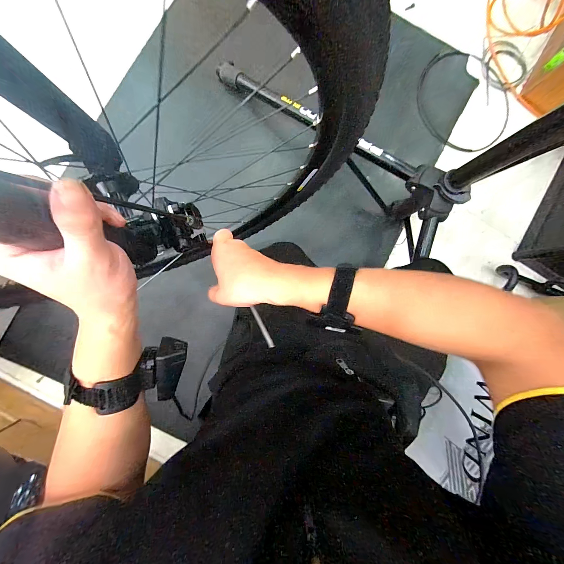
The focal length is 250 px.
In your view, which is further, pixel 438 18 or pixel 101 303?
pixel 438 18

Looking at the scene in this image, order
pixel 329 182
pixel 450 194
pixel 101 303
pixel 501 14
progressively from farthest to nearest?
pixel 501 14 → pixel 329 182 → pixel 450 194 → pixel 101 303

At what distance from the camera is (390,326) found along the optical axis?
0.812 feet

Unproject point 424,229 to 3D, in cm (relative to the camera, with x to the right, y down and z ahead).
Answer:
(36.9, -13.7, 64.6)

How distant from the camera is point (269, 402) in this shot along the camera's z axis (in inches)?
17.13

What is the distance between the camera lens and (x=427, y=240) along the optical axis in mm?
648

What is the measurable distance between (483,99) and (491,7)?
1.033ft

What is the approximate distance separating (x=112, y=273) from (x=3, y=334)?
89.0cm

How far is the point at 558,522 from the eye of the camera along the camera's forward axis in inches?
7.69

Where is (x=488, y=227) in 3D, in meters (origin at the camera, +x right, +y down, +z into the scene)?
(0.691, -0.181, 0.835)

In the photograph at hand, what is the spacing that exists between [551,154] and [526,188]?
0.150 metres

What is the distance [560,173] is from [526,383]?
3.695 ft

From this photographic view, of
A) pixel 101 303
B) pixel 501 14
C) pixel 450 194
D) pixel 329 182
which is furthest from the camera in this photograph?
pixel 501 14

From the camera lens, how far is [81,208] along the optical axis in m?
0.143

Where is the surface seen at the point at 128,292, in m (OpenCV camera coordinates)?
(-0.124, 0.008, 0.202)

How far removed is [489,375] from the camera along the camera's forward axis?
0.711 feet

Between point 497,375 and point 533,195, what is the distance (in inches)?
42.13

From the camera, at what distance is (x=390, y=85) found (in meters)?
0.872

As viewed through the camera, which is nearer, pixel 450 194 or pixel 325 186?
pixel 450 194

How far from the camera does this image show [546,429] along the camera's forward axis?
0.666 feet

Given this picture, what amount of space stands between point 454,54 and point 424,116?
23.1cm

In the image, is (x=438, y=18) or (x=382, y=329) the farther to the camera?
(x=438, y=18)

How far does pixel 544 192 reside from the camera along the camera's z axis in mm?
885
